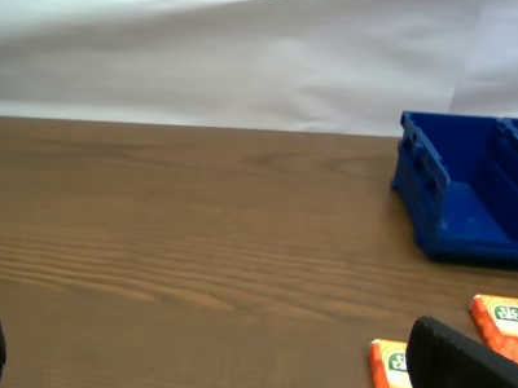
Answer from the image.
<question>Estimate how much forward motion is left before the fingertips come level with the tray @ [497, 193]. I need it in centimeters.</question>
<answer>The tray @ [497, 193]: 31.3 cm.</answer>
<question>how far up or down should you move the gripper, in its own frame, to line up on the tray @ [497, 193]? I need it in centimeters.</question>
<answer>You'd move 11.5 cm down.</answer>
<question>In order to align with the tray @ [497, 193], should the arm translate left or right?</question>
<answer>Looks like right.</answer>
